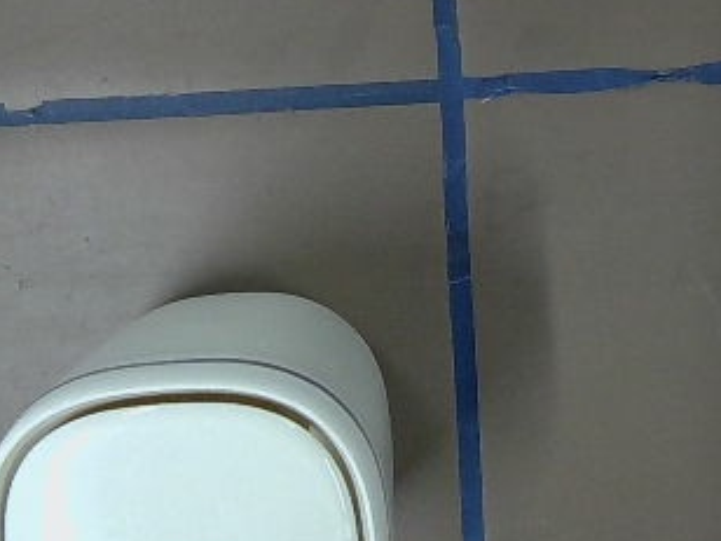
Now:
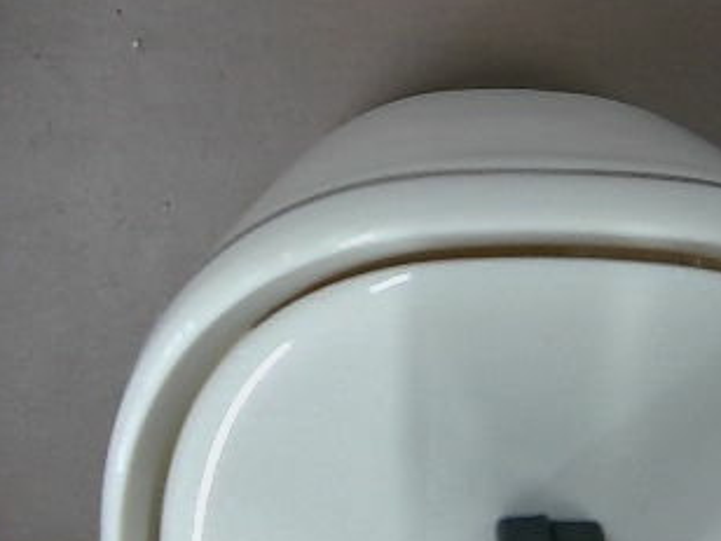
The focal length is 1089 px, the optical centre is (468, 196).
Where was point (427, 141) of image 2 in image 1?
[153, 338]
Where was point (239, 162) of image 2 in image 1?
[84, 346]
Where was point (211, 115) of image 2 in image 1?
[65, 321]
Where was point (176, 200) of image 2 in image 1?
[49, 371]
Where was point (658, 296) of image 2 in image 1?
[206, 413]
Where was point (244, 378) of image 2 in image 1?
[36, 466]
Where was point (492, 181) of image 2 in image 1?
[134, 371]
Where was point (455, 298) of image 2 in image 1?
[120, 423]
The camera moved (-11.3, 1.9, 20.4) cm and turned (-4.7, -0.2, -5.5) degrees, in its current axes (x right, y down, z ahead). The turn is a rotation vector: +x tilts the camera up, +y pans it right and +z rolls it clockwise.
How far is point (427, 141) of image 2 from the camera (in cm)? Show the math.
Match in image 1: (153, 338)
Lens distortion: small
With the camera's turn undone = (153, 338) rotated by (4.7, 0.2, 5.5) degrees = (151, 218)
Disparity in x = 151 - 427 = -276 px
Pixels from centre = 151 - 468 = -317 px
Depth = (focal length * move right - pixels from centre * move ahead) / disparity = (1089 * (-11.3) - (-317) * 20.4) / (-276) = (-12305.7 - (-6466.8)) / (-276) = -5838.9 / (-276) = 21.2 cm
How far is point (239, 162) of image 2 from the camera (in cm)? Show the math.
Match in image 1: (84, 346)
Lens distortion: small
With the camera's turn undone = (84, 346) rotated by (4.7, 0.2, 5.5) degrees = (82, 219)
Disparity in x = 82 - 239 = -157 px
Pixels from centre = 82 - 468 = -386 px
Depth = (focal length * move right - pixels from centre * move ahead) / disparity = (1089 * (-11.3) - (-386) * 20.4) / (-157) = (-12305.7 - (-7874.4)) / (-157) = -4431.3 / (-157) = 28.2 cm
